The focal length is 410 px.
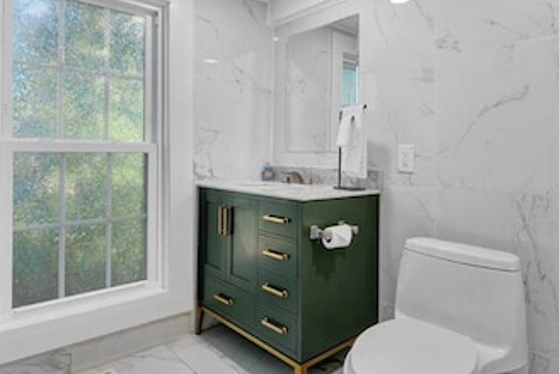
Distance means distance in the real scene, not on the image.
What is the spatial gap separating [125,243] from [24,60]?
1.06m

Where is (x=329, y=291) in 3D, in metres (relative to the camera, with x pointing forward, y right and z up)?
(1.97, 0.25, -0.48)

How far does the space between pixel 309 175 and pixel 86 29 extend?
148cm

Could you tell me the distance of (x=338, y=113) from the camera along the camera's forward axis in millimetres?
2408

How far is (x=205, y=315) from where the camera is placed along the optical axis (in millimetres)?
2597

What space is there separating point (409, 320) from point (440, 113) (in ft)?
3.00

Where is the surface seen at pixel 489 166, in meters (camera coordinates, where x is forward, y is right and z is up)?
(1.68, 0.90, 0.09)

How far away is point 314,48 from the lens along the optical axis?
2.57 m

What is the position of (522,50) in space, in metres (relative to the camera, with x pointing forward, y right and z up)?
(1.54, 0.98, 0.55)

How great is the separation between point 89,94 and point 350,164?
1425 millimetres

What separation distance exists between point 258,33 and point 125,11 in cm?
85

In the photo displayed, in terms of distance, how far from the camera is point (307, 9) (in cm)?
248

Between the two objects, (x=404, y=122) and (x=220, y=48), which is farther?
(x=220, y=48)

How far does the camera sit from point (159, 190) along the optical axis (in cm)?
244

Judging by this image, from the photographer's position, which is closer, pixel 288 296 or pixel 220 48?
pixel 288 296

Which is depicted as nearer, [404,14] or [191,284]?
[404,14]

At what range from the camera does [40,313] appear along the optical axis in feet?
6.96

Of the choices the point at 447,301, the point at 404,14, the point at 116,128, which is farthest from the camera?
the point at 116,128

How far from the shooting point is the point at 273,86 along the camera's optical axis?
9.31 feet

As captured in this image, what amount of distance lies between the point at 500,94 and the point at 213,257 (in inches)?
67.0

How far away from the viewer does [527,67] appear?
153cm

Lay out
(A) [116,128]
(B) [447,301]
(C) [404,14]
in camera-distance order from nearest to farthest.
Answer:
(B) [447,301]
(C) [404,14]
(A) [116,128]

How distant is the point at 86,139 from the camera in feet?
7.27
